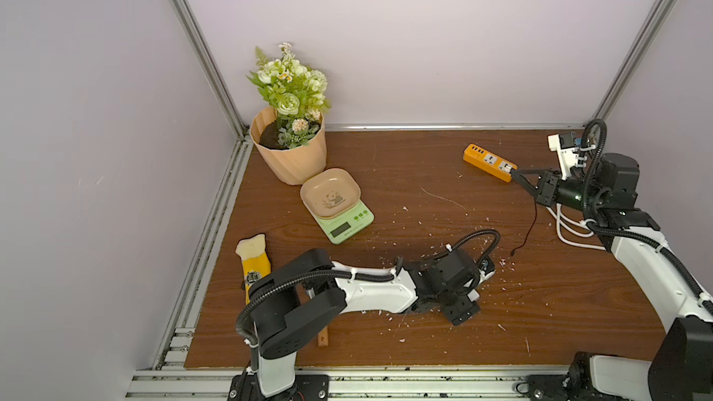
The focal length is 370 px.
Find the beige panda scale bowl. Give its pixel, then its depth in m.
(330, 192), 1.029 m
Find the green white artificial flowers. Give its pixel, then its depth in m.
(297, 93), 0.940 m
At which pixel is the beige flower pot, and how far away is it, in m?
(307, 163), 0.992 m
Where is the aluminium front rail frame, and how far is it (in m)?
(356, 394), 0.766 m
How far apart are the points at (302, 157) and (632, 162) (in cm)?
73.1
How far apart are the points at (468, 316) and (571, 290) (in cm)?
29.3
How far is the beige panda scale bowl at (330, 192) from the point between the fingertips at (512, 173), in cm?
49.4
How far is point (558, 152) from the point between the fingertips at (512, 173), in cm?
10.8
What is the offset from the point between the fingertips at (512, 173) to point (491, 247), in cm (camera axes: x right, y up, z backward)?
-5.9, -14.5, 6.0
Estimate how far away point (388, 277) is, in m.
0.579
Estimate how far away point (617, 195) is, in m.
0.636
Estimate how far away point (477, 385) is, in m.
0.770
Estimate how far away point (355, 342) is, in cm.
82.1
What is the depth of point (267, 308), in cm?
47.8
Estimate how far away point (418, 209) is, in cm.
103.6
